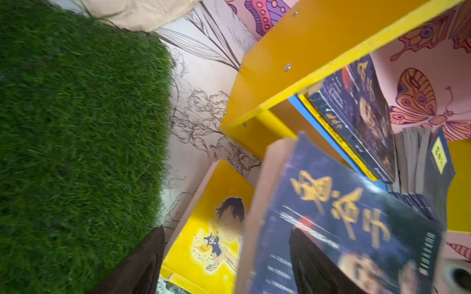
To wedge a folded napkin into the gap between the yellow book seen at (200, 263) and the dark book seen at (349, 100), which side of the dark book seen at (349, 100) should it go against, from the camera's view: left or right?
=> Left.
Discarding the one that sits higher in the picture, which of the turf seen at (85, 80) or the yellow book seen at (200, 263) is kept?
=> The yellow book.
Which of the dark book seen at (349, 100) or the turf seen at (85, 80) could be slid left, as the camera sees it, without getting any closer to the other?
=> The turf.
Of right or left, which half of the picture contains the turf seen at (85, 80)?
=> Left.
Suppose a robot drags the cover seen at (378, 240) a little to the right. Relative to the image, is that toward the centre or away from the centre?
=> Away from the centre.
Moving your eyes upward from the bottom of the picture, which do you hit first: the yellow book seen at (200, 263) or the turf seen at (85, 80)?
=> The yellow book.
